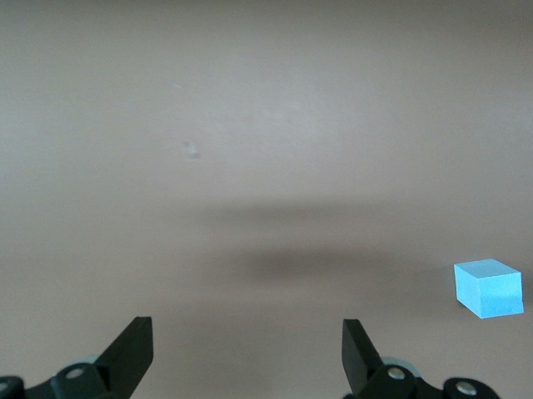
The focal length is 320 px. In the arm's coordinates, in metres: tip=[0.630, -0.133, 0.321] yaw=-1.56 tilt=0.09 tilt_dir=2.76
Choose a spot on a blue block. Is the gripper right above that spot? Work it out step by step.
Blue block: at (487, 284)
Spot straight below the gripper: (269, 206)
Gap right in the picture: about 0.301 m
Gap up in the picture: about -0.105 m
Picture right, in the arm's axes = (cos(yaw), sin(yaw)) = (cos(-1.56), sin(-1.56)) = (0.011, -1.000)
Picture up, in the arm's axes = (-sin(yaw), cos(yaw)) = (1.000, 0.011)
Move = gap right * picture right + gap up * picture up = 0.301 * (0.011, -1.000) + (-0.105) * (1.000, 0.011) = (-0.102, -0.302) m
Target = tip + move = (0.630, -0.133) + (-0.102, -0.302) = (0.528, -0.435) m
Distance to move = sqrt((-0.102)^2 + (-0.302)^2) = 0.319 m
Lined up (within 0.02 m)? 0.319 >= 0.02, so no
